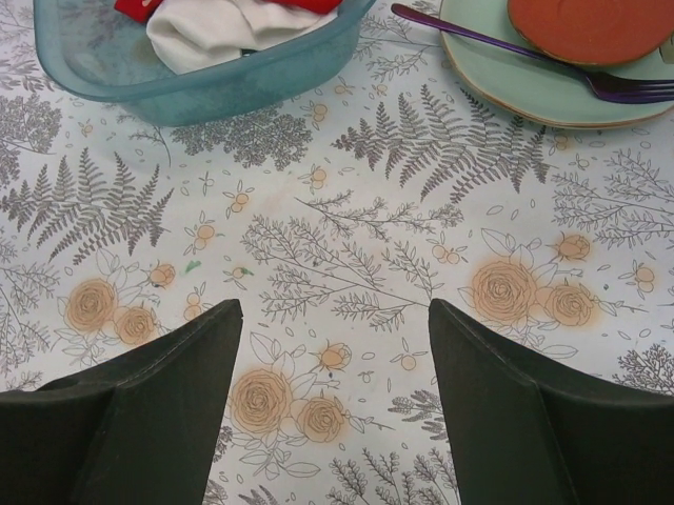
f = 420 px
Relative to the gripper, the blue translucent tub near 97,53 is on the left.
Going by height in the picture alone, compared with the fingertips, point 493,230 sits higher.
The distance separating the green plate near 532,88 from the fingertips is 25.3 centimetres.
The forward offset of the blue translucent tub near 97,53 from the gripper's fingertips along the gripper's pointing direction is 31.1 centimetres.
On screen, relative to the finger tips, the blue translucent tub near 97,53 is higher.
